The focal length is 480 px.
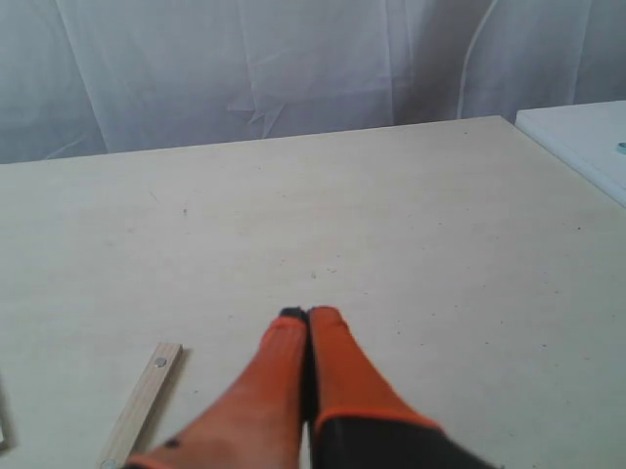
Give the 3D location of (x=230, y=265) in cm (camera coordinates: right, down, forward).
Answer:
(-7.3, 4.6, 43.3)

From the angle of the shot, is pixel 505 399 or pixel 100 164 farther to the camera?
pixel 100 164

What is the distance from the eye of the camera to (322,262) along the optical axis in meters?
0.43

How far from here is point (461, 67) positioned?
0.76 m

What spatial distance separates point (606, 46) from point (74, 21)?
790 mm

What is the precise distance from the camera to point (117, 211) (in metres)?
0.53

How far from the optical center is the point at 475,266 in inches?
16.24

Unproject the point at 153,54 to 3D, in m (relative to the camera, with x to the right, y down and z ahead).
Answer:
(-0.229, -0.232, 0.704)

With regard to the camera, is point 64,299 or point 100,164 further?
point 100,164

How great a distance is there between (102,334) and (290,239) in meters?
0.18

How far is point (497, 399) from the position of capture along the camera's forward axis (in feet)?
0.99

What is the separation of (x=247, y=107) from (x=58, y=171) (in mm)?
284

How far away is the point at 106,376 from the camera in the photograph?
1.101 feet

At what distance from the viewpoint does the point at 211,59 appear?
71.2 centimetres

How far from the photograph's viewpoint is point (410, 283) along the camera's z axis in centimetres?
39.8

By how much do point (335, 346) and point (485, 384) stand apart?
256mm

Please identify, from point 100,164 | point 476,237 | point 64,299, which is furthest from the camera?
point 100,164

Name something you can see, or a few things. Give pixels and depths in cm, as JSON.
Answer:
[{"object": "holed stick", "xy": [142, 403], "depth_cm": 31.5}]
